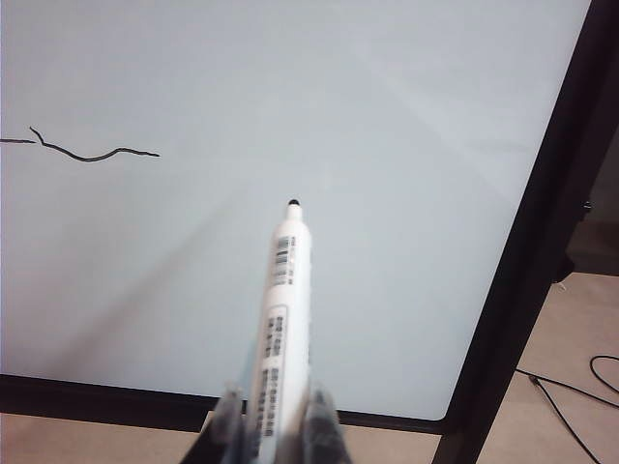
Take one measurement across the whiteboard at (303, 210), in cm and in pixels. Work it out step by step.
True span ≈ 37.5 cm
Endpoints: (7, 210), (516, 210)
Span in pixels = 516 - 7 = 509 px
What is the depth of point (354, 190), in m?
0.31
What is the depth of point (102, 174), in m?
0.32
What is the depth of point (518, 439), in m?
1.32
